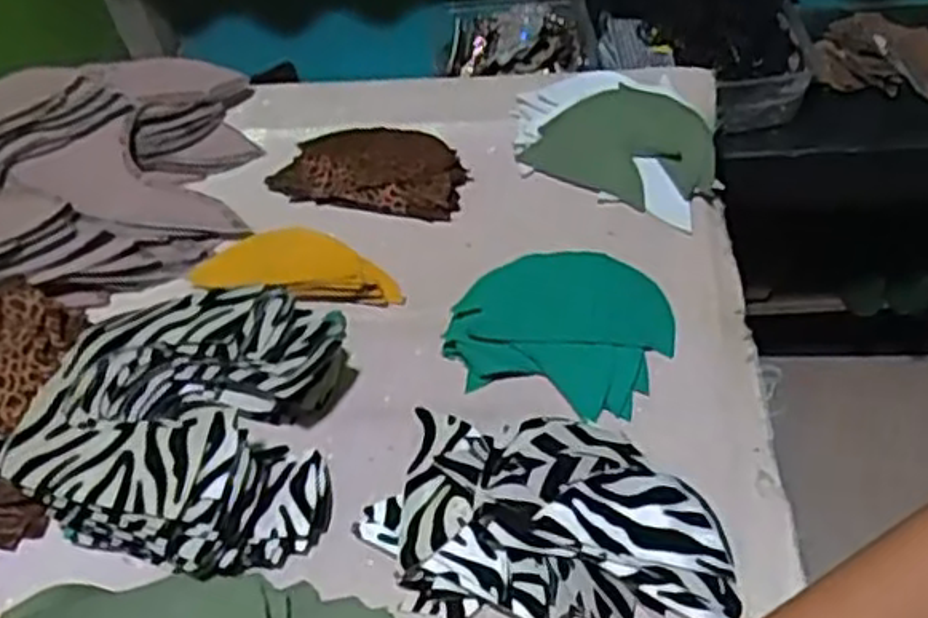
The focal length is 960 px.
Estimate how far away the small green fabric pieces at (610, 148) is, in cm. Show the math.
Endpoints: (519, 101), (714, 172)
Physical span ≈ 15.7 cm
Span in the image = √((714 − 519)² + (172 − 101)²) = 208 px
Distance from the camera = focal length × physical span ÷ span in the image = 960 × 15.7 ÷ 208 = 72.5 cm
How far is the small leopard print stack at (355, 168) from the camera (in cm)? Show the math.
Endpoints: (265, 178), (459, 208)
Physical span ≈ 14.9 cm
Span in the image = √((459 − 265)² + (208 − 178)²) = 196 px
Distance from the camera = focal length × physical span ÷ span in the image = 960 × 14.9 ÷ 196 = 73.0 cm
